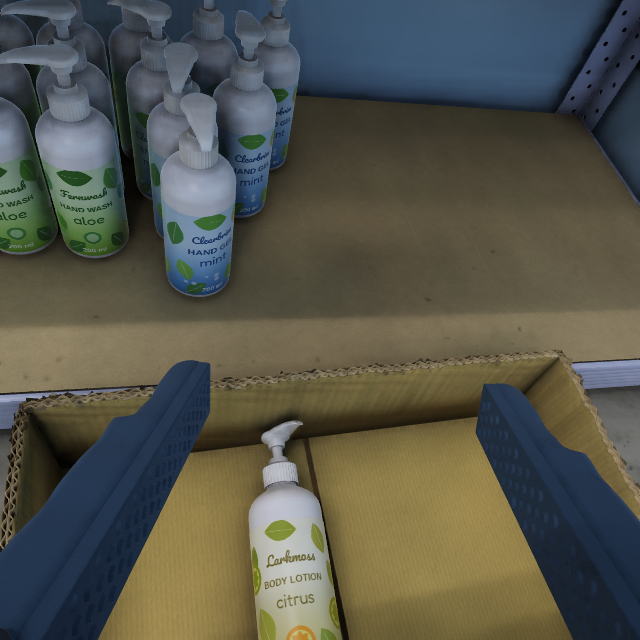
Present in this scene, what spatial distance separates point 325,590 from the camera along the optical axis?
36.1 cm

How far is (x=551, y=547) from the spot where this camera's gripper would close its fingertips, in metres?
0.073

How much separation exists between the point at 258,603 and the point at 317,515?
2.68 inches

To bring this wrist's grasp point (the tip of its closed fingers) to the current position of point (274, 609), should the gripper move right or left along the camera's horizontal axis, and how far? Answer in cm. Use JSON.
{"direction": "left", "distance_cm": 3.6}

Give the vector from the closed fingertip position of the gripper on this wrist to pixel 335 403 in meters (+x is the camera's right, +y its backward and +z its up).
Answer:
(0.005, -0.262, -0.042)

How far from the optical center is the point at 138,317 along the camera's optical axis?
1.466 feet

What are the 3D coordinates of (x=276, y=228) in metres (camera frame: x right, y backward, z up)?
(-0.042, -0.532, 0.089)

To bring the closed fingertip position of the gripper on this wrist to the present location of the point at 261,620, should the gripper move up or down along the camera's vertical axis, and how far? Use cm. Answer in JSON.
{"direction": "down", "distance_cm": 17.0}

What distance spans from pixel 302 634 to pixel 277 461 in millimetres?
118

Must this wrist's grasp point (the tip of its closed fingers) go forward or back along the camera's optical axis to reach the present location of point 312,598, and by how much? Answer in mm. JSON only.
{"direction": "forward", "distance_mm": 186}

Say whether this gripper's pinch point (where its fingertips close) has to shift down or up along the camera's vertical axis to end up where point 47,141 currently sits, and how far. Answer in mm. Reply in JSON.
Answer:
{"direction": "up", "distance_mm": 147}

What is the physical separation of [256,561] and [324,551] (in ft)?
0.154

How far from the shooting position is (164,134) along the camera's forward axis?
15.96 inches

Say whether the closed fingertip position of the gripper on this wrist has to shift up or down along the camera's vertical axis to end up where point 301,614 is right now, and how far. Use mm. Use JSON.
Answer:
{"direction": "down", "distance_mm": 162}

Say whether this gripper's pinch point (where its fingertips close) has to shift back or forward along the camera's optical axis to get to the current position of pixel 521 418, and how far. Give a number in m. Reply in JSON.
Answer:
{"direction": "back", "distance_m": 0.025}

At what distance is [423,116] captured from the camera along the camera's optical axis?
0.691m

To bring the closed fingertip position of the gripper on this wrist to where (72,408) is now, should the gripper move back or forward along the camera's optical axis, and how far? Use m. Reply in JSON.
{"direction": "forward", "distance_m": 0.185}

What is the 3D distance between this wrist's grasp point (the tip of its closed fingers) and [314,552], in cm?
24.4

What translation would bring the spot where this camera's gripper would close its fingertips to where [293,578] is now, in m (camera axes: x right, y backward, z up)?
(-0.025, -0.190, -0.144)

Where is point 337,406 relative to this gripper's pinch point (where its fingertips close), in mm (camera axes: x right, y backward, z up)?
(6, -268, -45)
